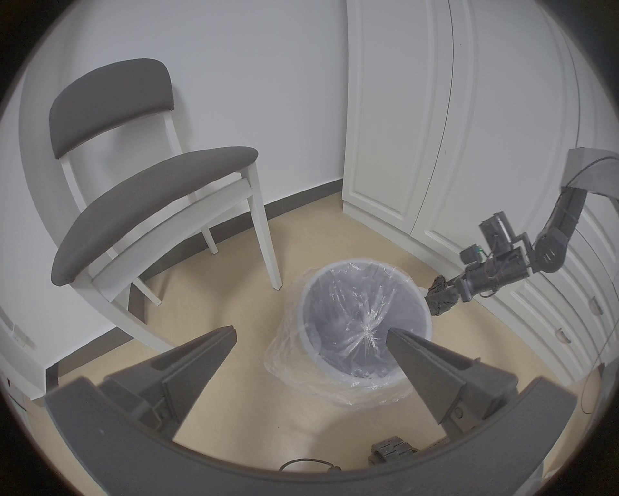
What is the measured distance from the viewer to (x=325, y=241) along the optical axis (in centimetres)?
75.8

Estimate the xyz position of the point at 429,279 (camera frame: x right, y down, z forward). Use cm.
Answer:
(48.1, 12.0, 57.6)

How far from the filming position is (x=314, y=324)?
27.1cm

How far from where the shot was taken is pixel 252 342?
42.7cm

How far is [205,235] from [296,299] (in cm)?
57.9

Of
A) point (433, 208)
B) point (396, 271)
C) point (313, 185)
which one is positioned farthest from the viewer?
point (313, 185)

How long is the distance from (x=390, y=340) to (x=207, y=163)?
309 millimetres

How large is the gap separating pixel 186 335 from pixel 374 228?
90.1 centimetres

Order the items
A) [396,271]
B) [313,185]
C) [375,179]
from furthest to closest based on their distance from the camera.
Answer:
[313,185]
[375,179]
[396,271]

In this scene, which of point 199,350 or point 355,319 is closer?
point 199,350

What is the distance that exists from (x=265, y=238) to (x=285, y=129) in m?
0.581

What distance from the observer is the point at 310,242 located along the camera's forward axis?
2.472 feet

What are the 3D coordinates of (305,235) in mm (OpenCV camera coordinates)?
(-22, -68, 795)

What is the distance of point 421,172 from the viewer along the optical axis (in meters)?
0.477

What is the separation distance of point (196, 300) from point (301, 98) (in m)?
0.972

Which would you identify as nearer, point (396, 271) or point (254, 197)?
point (396, 271)

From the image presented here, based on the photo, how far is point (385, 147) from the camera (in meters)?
0.537

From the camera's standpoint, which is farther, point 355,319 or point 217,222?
point 217,222

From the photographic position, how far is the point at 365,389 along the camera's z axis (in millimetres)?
183

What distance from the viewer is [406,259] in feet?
2.171

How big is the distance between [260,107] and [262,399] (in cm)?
98.5

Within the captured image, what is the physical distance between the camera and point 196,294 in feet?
1.801

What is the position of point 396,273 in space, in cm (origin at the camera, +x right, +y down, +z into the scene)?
(17.2, 4.8, 30.9)
